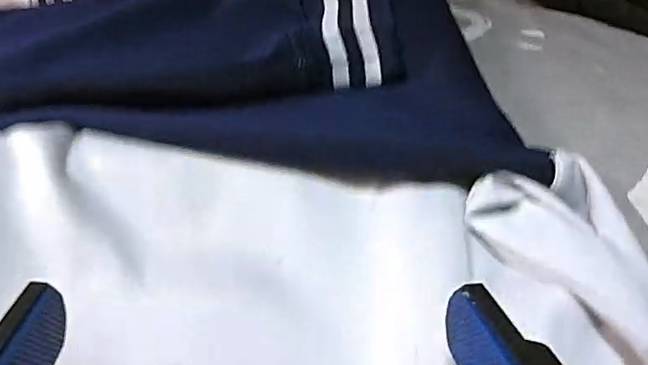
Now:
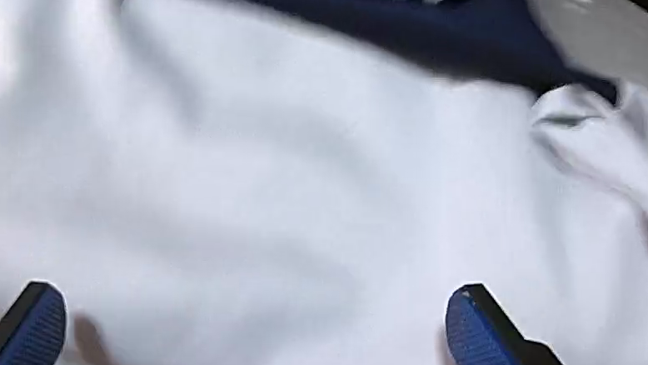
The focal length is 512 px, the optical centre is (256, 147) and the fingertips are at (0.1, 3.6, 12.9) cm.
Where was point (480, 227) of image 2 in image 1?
[414, 338]
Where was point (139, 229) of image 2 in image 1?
out of view
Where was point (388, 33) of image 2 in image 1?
[314, 156]
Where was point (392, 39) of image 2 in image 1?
[318, 161]
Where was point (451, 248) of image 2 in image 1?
out of view
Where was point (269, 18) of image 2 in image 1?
[200, 157]
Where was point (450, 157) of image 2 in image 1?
[380, 272]
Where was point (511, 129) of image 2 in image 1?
[442, 229]
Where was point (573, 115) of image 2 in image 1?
[507, 200]
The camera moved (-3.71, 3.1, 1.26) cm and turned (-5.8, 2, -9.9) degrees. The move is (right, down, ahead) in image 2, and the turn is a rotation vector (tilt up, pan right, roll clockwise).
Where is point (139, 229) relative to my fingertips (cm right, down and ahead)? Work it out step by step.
Same point in image 1: out of view, so can't triangulate
Depth by eye: about 14.6 cm
Right of the camera = (x - centre x) * depth / focal length = (139 - 256) * 14.6 / 512 = -3.3 cm
Down from the camera = (y - centre y) * depth / focal length = (229 - 147) * 14.6 / 512 = 2.3 cm
From the fingertips = (right, down, depth) - fingertips = (-3.3, 2.3, 14.6) - (0.1, 3.6, 12.9) = (-3.4, -1.3, 1.7) cm
Would the fingertips close on that exact spot? no
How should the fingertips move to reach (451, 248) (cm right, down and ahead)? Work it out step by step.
Same point in image 1: out of view, so can't triangulate
Depth by eye: about 14.7 cm
Right of the camera: about 6.0 cm
Down from the camera: about 3.1 cm
From the fingertips = (right, down, depth) - fingertips = (6.0, 3.1, 14.7) - (0.1, 3.6, 12.9) = (5.9, -0.5, 1.8) cm
Would the fingertips close on that exact spot? no
